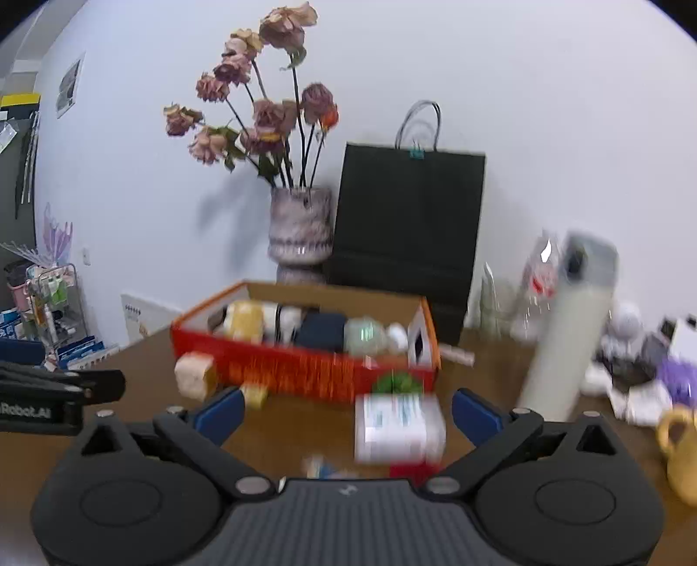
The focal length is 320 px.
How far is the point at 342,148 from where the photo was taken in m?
0.609

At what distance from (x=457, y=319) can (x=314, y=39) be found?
2.247 ft

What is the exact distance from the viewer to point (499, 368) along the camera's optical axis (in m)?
0.462

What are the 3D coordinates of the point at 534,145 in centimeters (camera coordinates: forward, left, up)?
(47.0, -34.1, 31.3)

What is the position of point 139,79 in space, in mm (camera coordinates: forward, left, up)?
(748, 762, 852)

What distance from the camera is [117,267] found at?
105.9cm

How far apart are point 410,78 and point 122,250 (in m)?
1.143

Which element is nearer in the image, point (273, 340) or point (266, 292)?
point (273, 340)

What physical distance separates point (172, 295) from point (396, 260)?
782 mm

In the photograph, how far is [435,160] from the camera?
46.5 cm

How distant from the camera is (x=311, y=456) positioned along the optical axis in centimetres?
28.3

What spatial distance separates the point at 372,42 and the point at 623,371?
81.4 cm

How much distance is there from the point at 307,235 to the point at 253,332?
0.234 meters

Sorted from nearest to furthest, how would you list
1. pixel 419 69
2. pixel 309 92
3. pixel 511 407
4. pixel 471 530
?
pixel 471 530 < pixel 511 407 < pixel 309 92 < pixel 419 69

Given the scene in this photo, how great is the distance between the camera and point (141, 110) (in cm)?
78.3

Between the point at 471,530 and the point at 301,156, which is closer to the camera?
the point at 471,530

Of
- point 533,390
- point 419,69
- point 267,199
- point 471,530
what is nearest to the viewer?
point 471,530

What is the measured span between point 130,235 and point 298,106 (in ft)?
2.939

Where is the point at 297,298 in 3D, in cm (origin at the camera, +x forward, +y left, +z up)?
(56.0, 9.2, 2.8)

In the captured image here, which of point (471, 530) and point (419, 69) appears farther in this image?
point (419, 69)

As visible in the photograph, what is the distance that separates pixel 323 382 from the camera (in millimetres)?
345

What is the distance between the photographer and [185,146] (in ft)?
2.490

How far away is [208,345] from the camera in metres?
0.355
